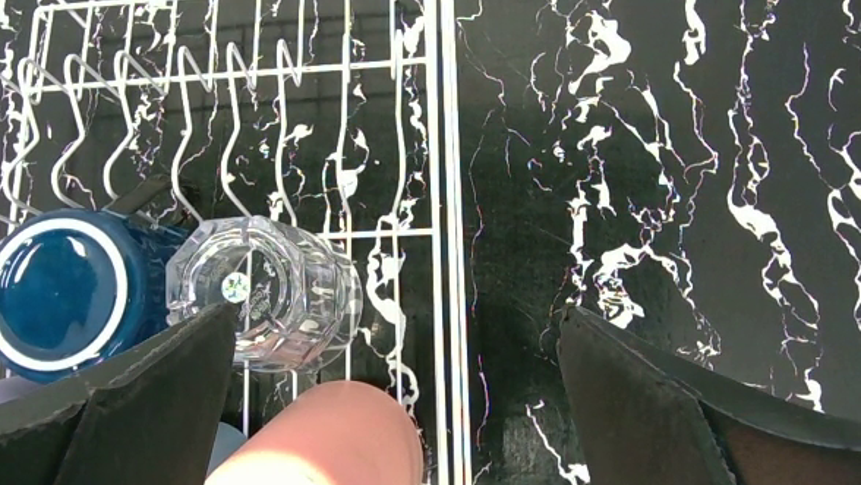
Which way is the dark blue cup from the fingertips, left or right, and how far? Answer: 149mm to the left.
how far ahead along the gripper direction is the dark blue cup Answer: Looks like 72mm.
